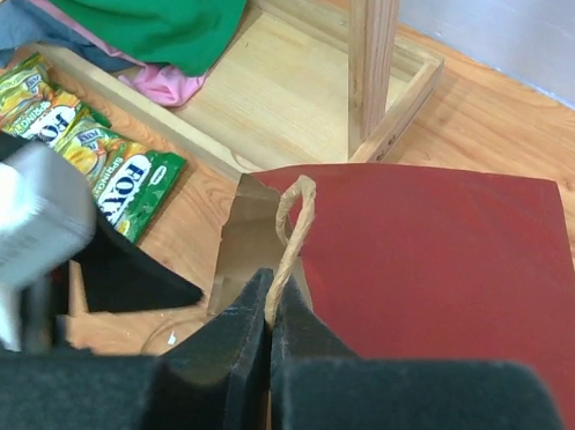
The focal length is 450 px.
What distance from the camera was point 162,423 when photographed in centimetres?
3.5

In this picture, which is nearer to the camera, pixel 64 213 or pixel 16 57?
pixel 64 213

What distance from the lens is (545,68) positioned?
1.621ft

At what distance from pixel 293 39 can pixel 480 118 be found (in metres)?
0.257

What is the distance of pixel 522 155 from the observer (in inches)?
19.40

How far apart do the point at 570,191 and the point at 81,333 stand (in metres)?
0.541

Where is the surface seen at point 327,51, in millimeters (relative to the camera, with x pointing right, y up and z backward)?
(52, 209, -576)

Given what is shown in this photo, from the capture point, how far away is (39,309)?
7.71 inches

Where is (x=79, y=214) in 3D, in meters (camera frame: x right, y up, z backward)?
(-0.079, 0.000, -0.171)

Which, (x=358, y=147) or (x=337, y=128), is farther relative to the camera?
(x=337, y=128)

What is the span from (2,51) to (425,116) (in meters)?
0.568

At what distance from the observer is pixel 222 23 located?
58.5cm

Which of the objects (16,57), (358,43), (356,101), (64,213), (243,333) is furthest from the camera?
(16,57)

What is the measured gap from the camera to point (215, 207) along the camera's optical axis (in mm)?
515

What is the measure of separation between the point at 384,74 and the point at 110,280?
0.285 m

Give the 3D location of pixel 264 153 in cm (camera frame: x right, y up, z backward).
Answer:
(-2.7, 7.2, -53.0)

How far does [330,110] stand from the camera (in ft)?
1.777

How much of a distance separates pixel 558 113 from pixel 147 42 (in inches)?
19.18

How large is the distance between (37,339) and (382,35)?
0.307 metres

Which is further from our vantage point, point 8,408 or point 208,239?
point 208,239

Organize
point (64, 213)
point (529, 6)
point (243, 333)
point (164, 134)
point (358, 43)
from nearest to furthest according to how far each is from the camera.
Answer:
point (243, 333)
point (64, 213)
point (358, 43)
point (529, 6)
point (164, 134)

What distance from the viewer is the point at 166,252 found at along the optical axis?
0.501 meters

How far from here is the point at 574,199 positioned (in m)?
0.465
